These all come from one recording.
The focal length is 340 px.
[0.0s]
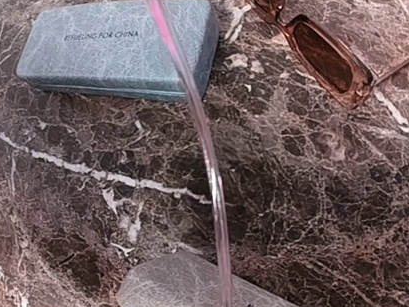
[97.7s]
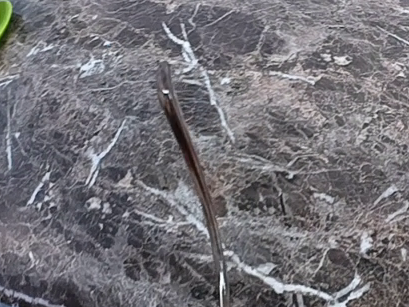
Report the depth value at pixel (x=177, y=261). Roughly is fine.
252 mm
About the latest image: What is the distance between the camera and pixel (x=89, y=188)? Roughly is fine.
297 mm
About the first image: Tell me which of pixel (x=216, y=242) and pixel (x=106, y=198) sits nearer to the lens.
pixel (x=216, y=242)
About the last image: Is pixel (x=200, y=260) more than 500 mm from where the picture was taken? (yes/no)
no
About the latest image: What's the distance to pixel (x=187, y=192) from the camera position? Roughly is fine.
273 mm
